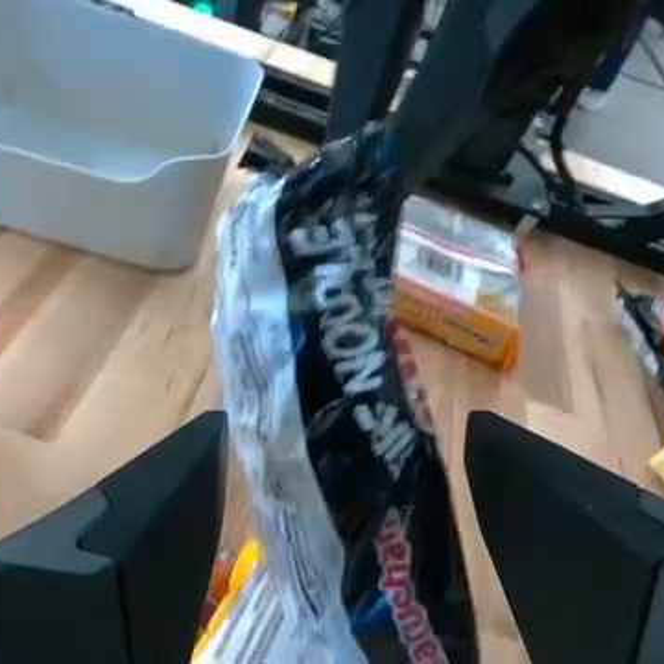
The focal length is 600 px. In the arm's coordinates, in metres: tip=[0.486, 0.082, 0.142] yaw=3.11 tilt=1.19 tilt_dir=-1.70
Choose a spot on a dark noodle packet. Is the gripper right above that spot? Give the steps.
Dark noodle packet: pixel (343, 371)
Going straight down, the gripper lands at: (356, 441)
Error right in the image ≈ -0.006 m
Error up in the image ≈ 0.003 m
Image right, in the arm's axes = (cos(yaw), sin(yaw)) = (cos(3.11), sin(3.11)) = (-1.000, 0.032)
Image up, in the arm's axes = (-sin(yaw), cos(yaw)) = (-0.032, -1.000)
Move = error right × image right + error up × image up = -0.006 × (-1.000, 0.032) + 0.003 × (-0.032, -1.000) = (0.006, -0.003) m
Target = tip + move = (0.486, 0.082) + (0.006, -0.003) = (0.492, 0.079) m
Length of the move = √(0.006² + (-0.003)²) = 0.007 m
Lined up (within 0.02 m)? 0.007 < 0.02, so yes
